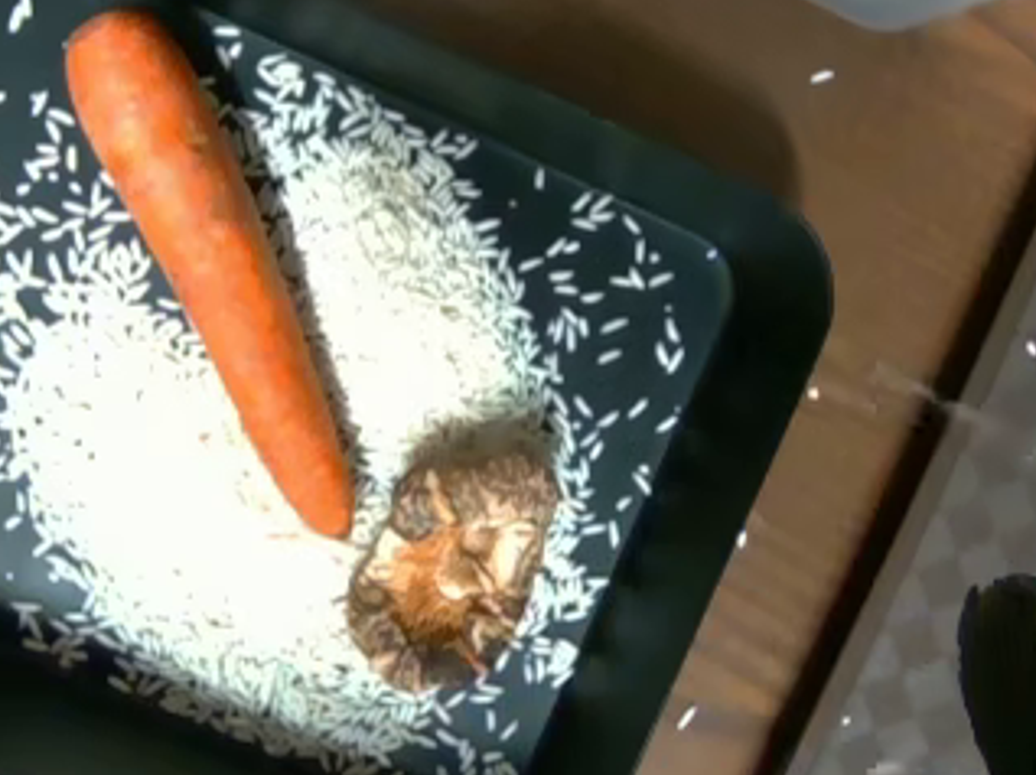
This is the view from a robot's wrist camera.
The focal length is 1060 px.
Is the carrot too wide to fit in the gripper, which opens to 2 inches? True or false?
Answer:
false
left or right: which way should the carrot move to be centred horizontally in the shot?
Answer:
right
